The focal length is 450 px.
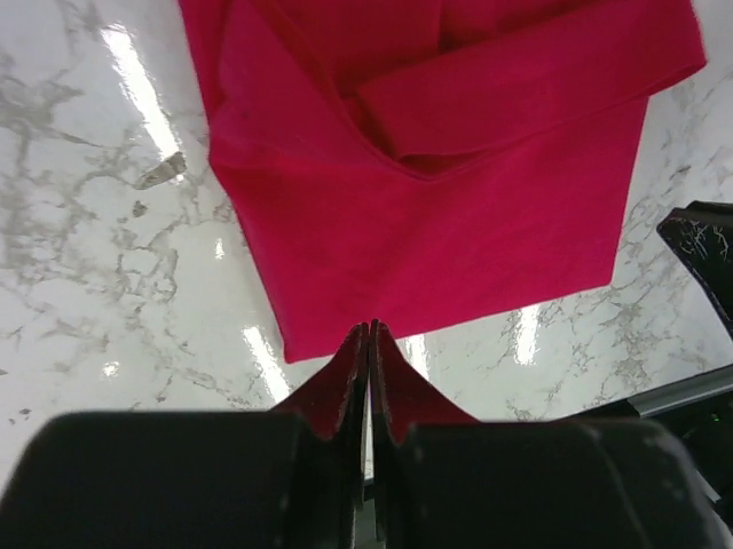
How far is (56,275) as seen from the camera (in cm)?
21.0

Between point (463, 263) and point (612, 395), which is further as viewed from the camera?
point (612, 395)

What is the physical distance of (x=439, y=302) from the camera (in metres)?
0.255

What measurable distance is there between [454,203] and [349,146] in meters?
0.086

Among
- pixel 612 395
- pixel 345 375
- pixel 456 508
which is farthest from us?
pixel 612 395

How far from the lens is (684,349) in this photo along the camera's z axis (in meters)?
0.382

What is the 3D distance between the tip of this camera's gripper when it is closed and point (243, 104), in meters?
0.088

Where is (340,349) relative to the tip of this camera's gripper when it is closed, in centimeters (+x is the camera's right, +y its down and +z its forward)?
(-0.6, 0.0, -3.6)

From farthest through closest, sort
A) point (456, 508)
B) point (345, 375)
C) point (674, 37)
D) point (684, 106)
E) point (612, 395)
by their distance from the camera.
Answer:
point (612, 395) > point (684, 106) > point (674, 37) > point (345, 375) > point (456, 508)

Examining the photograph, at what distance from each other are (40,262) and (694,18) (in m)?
0.297

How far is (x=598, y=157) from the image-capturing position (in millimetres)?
221

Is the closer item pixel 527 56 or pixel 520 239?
pixel 527 56

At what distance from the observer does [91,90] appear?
17.0 cm

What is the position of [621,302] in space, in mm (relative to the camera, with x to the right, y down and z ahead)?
(180, 19, 322)

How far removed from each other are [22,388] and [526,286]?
0.288m

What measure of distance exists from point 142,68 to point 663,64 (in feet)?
0.676

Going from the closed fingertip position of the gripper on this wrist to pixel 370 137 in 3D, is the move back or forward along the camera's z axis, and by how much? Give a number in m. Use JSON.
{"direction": "forward", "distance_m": 0.019}

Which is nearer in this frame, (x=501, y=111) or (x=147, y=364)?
(x=501, y=111)

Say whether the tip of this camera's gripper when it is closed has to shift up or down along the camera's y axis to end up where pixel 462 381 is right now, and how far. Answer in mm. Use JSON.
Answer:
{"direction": "down", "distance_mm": 60}

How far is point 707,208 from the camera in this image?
0.175 m

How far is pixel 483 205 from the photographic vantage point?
0.227 m

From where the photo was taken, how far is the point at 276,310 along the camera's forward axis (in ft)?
0.770

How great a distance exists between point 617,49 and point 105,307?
0.867 ft

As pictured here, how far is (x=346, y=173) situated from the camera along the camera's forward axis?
0.654 ft

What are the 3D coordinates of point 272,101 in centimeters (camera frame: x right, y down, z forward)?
(-3.3, -5.7, 14.6)

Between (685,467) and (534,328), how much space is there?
0.301m

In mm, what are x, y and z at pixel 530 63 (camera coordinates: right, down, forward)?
(64, -87, 181)
